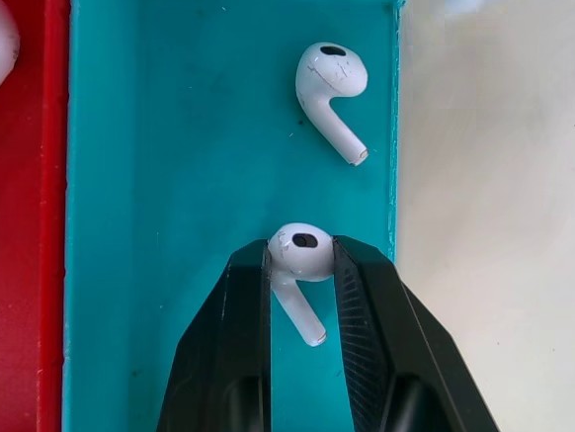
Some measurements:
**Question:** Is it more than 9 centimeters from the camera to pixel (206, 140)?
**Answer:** yep

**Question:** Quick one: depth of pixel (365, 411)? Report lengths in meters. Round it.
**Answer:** From where the picture was taken, pixel (365, 411) is about 0.07 meters away.

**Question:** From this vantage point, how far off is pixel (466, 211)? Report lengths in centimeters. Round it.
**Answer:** Looking through the camera, pixel (466, 211) is about 13 centimeters away.

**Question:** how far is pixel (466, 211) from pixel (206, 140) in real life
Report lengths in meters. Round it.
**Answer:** Straight-line distance, pixel (206, 140) to pixel (466, 211): 0.09 meters.

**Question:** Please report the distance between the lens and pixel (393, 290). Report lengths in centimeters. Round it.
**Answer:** The distance between the lens and pixel (393, 290) is 7 centimeters.

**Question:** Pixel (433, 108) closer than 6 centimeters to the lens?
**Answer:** nope

